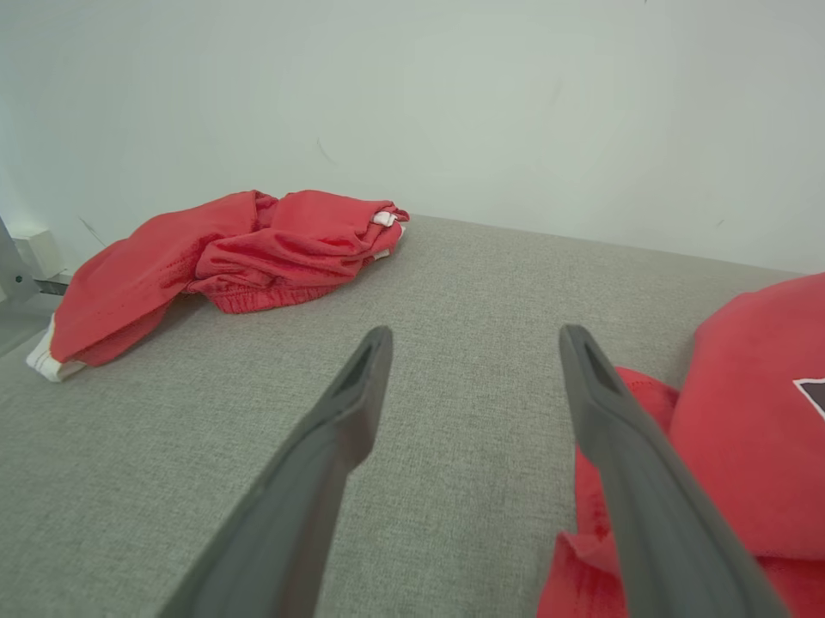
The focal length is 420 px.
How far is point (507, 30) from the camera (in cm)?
51.0
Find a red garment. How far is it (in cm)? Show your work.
Position in the image: (253, 250)
Edges: (56, 312), (395, 208)
Size in pixels = sqrt((395 - 56)^2 + (312 - 208)^2) = 355 px
Physical size ≈ 24.1 cm
Distance from the camera = focal length * physical size / size in pixels = 420 * 24.1 / 355 = 28.5 cm
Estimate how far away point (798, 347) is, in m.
0.231
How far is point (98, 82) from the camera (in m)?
0.587
